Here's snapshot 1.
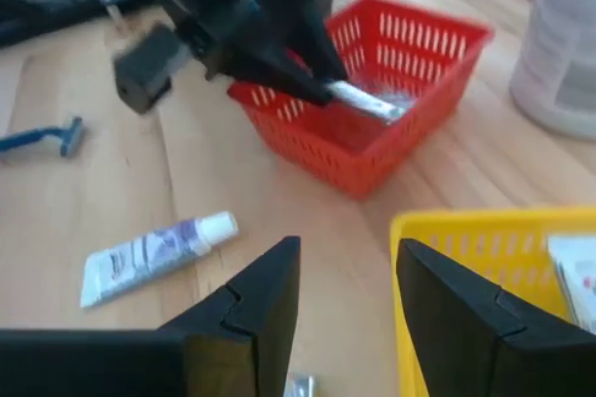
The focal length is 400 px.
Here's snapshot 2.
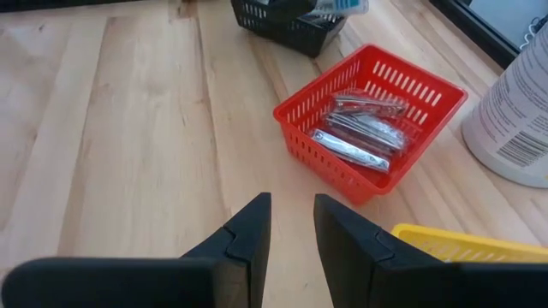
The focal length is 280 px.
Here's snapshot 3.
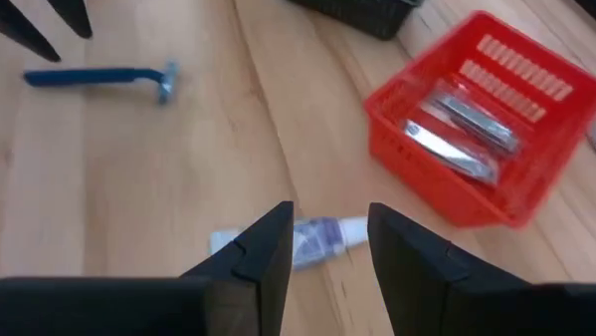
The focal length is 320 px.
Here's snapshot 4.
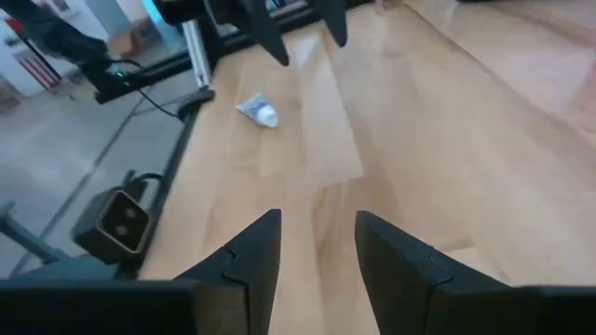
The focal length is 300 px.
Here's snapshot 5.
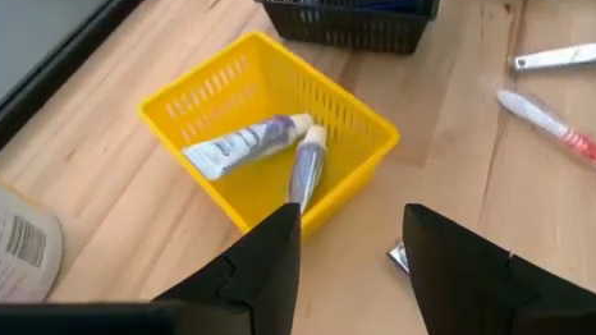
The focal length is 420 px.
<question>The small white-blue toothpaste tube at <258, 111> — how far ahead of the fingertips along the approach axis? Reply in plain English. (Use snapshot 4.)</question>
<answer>Approx. 9.4 inches.</answer>
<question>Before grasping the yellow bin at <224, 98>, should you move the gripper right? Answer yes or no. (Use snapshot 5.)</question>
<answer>no</answer>
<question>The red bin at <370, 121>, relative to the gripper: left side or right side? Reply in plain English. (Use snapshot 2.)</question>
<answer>Right for the red bin at <370, 121>.</answer>
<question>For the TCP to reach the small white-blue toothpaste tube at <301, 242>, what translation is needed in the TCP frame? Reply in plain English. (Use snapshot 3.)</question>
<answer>The move is 0.5 inches left, 2.4 inches down and 2.7 inches forward.</answer>
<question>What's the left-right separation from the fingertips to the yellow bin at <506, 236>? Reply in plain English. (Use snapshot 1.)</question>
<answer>2.9 inches right to line up with the yellow bin at <506, 236>.</answer>
